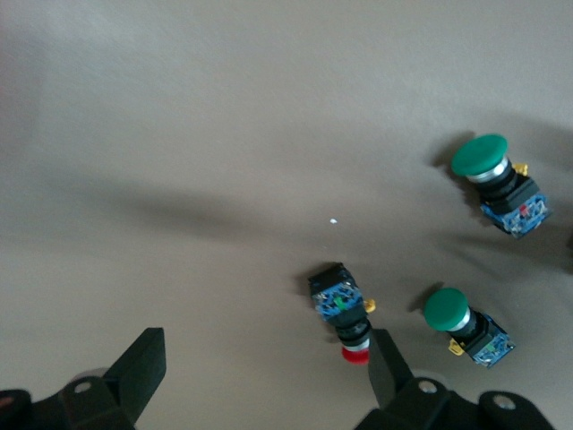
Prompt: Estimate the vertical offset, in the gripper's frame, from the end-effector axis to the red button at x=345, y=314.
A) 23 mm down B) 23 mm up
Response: A

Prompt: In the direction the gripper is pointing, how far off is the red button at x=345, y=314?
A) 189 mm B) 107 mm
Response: B

